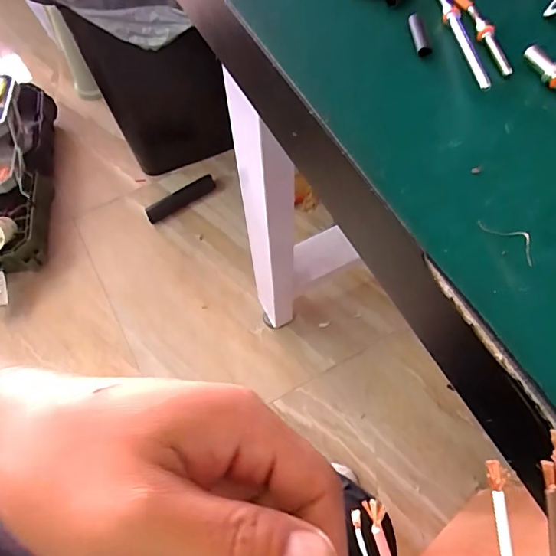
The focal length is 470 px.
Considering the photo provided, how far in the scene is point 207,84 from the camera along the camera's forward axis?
33.01 inches

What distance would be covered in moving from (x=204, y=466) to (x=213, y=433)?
0.035 ft

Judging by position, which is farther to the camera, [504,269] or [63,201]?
[63,201]

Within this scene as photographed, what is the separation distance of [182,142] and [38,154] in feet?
1.066

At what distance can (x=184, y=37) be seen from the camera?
69.6 cm

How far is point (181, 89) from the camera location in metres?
0.861

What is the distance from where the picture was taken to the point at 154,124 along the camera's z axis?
99.8 cm

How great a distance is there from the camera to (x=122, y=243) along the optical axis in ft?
3.560

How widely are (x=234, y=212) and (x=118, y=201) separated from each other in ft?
0.895

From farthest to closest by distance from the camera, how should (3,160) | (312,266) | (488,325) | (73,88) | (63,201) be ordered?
(73,88)
(63,201)
(3,160)
(312,266)
(488,325)

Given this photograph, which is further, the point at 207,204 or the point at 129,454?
the point at 207,204

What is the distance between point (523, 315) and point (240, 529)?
95 millimetres

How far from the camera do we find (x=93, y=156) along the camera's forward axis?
3.840ft

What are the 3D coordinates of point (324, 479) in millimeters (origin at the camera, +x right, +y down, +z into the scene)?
(16, 67, 158)

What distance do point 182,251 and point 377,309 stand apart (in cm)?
45.0

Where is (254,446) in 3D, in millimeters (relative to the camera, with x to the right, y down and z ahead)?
(-7, 54, 151)

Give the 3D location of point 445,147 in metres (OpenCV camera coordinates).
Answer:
(0.051, -0.040, 0.145)

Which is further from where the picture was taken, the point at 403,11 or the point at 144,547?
the point at 403,11

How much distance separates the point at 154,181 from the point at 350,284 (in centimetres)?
53.2

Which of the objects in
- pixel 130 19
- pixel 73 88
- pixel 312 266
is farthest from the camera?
pixel 73 88

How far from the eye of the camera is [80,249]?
107.8 centimetres

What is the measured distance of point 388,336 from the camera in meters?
0.992

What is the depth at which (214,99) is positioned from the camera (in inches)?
35.34
